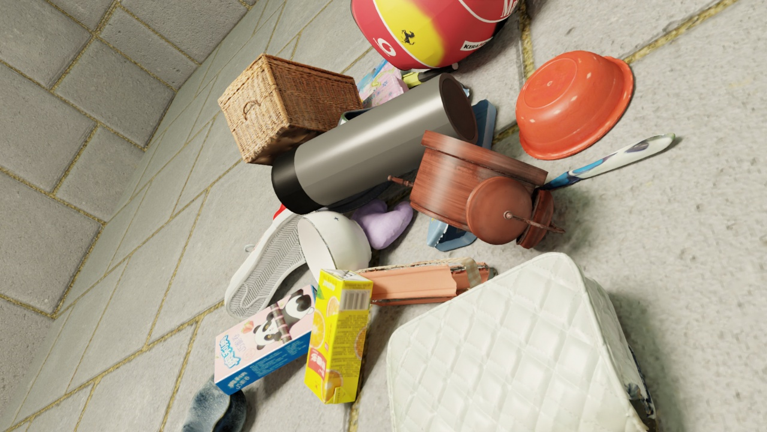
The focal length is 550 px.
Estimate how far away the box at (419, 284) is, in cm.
59.2
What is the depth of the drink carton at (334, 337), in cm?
60.1
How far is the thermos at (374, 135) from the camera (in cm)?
63.8
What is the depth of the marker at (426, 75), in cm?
85.6
